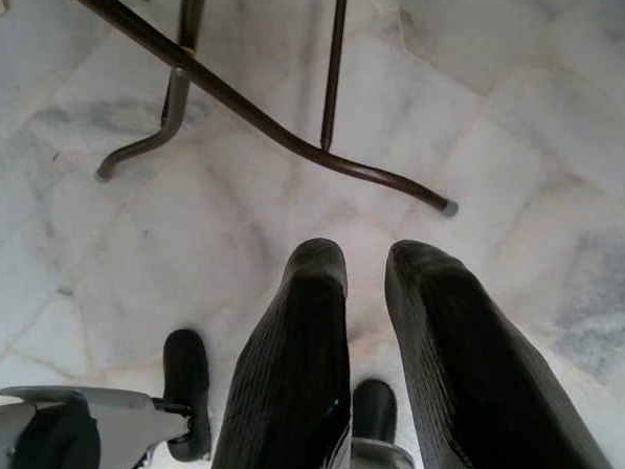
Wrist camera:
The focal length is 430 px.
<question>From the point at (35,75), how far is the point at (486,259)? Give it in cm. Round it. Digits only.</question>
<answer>98</answer>
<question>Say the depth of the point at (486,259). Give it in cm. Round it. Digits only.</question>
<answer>67</answer>
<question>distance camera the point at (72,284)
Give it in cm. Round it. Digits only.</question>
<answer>75</answer>
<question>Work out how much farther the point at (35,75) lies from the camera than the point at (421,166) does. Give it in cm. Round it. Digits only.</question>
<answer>18</answer>
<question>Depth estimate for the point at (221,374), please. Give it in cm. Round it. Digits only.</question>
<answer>68</answer>
